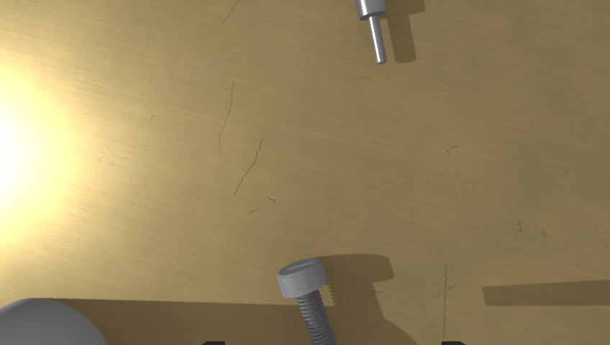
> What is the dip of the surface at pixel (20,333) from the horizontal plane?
90 degrees
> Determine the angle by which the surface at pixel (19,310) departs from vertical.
0 degrees
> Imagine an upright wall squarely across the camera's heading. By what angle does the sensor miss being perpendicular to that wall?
12 degrees
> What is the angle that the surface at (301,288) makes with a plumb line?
84 degrees
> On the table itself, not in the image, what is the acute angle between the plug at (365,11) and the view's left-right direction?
78 degrees
